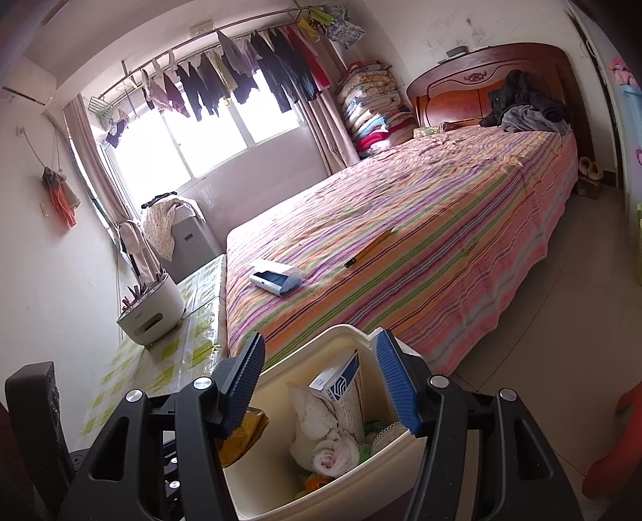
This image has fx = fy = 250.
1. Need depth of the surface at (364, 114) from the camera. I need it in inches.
83.9 inches
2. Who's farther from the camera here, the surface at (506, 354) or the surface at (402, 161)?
the surface at (402, 161)
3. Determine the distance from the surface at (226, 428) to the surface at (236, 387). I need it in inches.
0.8 inches
